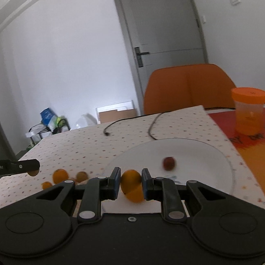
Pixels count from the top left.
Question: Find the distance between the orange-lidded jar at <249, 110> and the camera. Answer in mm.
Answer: Roughly 281 millimeters.

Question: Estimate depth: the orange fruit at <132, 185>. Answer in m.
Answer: I'd estimate 0.119 meters.

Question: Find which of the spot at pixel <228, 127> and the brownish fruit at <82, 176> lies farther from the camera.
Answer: My answer is the spot at pixel <228, 127>.

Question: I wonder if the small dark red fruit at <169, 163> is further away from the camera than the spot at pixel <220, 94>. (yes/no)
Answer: No.

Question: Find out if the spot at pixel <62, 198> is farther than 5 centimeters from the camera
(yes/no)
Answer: Yes.

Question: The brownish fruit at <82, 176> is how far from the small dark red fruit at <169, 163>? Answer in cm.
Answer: roughly 17.3 centimeters

